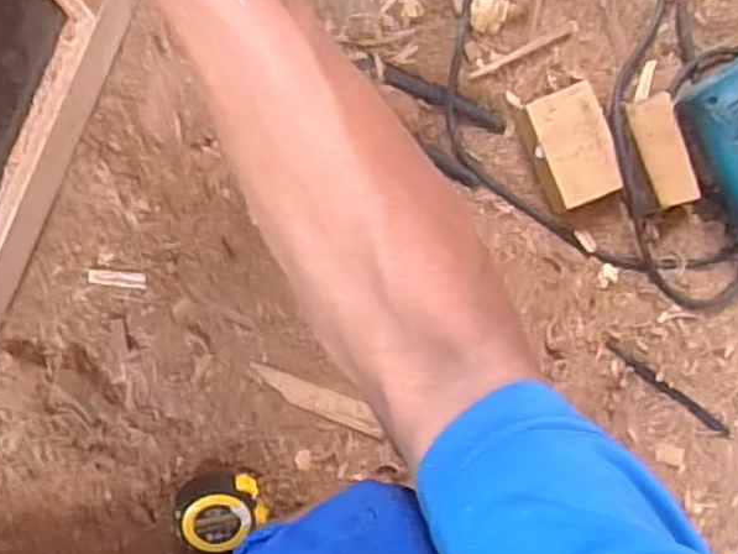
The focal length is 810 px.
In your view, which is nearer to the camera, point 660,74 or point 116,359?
point 116,359

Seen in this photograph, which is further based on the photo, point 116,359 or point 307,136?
point 116,359

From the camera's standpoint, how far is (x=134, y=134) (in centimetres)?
65.4

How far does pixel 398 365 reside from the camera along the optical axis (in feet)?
1.044

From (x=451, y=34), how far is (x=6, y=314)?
1.395ft

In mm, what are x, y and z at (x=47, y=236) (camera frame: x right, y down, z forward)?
(-255, -30, 645)

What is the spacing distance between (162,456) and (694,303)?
47.1cm

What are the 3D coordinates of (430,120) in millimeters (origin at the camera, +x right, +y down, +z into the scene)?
(52, -131, 692)

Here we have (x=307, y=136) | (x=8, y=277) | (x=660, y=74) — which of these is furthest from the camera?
(x=660, y=74)

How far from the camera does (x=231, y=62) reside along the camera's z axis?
0.994 feet

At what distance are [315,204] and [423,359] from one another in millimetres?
72

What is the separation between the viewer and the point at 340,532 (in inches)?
12.08

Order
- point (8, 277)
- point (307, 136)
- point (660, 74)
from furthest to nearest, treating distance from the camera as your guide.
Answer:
point (660, 74) > point (8, 277) > point (307, 136)

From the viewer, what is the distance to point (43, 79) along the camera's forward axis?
0.571 meters

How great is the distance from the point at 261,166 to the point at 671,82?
1.696ft

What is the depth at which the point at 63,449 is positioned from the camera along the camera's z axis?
2.072 feet

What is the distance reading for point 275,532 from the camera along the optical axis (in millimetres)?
300

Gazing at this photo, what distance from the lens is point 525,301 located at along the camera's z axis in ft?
2.276

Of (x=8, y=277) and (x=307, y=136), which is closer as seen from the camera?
(x=307, y=136)

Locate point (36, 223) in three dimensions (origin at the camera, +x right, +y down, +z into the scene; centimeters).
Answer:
(-25.3, -3.9, 61.9)

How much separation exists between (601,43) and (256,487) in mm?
483

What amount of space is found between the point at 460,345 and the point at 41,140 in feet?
1.313

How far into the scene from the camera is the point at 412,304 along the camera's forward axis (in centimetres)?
30.5
